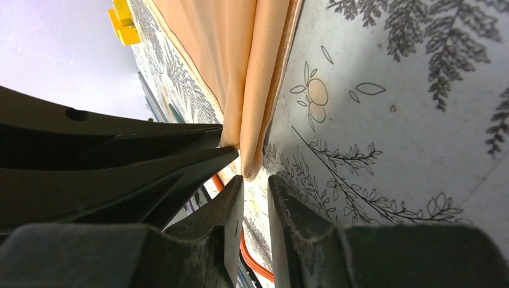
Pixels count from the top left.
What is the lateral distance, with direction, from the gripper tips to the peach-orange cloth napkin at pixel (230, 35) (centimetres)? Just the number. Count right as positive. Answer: -1.1
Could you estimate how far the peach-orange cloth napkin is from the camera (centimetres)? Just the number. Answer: 11.5
